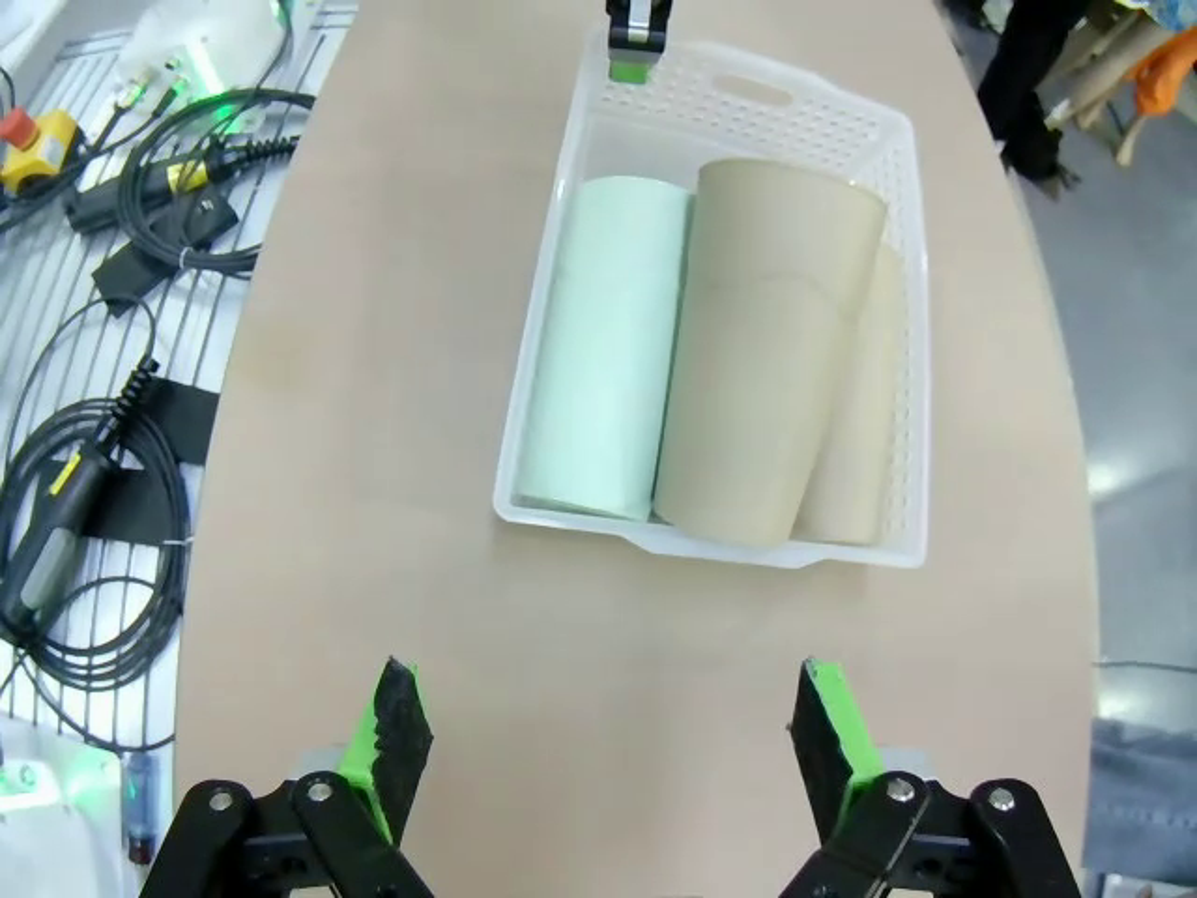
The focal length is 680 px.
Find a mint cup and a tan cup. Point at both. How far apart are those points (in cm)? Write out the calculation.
Mint cup: pixel (603, 345), depth: about 30.0 cm
Tan cup: pixel (767, 375), depth: about 26.6 cm
Gap across the image: about 6.8 cm
Depth gap = 30.0 - 26.6 = 3.4 cm
Total distance = sqrt(gap across the image^2 + depth gap^2) = sqrt(6.8^2 + 3.4^2) = 7.6 cm
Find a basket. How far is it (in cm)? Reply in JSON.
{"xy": [898, 358], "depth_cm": 34.4}
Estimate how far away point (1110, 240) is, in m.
1.750
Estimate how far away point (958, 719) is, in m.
0.364
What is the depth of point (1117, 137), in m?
1.968
